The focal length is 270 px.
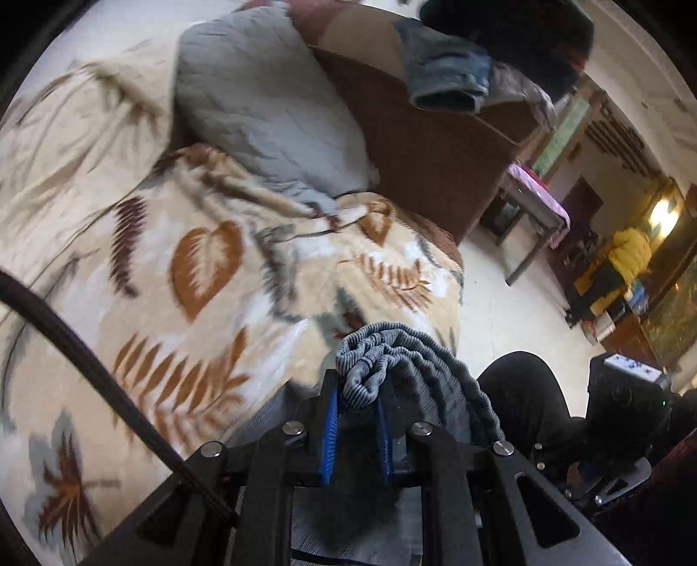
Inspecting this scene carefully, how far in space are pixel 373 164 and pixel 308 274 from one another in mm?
438

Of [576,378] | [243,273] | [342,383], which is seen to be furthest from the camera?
[576,378]

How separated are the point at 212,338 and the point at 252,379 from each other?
69 mm

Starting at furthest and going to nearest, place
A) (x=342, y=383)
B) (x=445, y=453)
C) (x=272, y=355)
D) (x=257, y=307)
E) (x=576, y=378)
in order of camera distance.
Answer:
1. (x=576, y=378)
2. (x=257, y=307)
3. (x=272, y=355)
4. (x=342, y=383)
5. (x=445, y=453)

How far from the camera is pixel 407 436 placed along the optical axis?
77mm

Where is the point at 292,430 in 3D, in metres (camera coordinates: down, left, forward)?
(0.039, 0.019, 0.076)

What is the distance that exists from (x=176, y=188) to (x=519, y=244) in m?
3.473

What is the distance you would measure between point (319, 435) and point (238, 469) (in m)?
0.028

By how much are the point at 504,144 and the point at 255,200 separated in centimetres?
54.7

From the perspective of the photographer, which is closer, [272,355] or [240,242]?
[272,355]

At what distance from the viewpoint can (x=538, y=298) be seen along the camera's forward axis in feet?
6.739

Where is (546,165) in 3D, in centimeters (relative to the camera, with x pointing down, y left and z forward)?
(-152.2, -207.2, 201.8)

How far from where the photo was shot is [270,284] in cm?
30.1

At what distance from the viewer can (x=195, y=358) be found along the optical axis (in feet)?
0.729

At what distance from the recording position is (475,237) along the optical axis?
2.220m

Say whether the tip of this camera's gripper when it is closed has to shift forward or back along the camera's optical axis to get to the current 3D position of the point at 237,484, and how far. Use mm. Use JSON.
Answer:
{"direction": "back", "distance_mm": 69}

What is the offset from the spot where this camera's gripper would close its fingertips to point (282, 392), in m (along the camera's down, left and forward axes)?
(0.041, 0.062, 0.090)

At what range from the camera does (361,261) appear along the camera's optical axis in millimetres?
426

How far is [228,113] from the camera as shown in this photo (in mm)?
365

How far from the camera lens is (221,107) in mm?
356

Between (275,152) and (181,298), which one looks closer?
(181,298)

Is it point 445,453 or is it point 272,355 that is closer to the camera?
point 445,453

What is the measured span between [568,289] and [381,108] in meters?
3.496

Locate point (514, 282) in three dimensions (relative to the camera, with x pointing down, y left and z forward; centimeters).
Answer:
(-19.6, -131.2, 189.2)

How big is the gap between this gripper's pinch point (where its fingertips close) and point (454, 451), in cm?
7.2

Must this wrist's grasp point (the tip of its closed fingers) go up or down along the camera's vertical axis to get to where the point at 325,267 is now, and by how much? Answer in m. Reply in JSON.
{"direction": "up", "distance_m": 0.088}

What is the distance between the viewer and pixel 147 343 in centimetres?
20.6
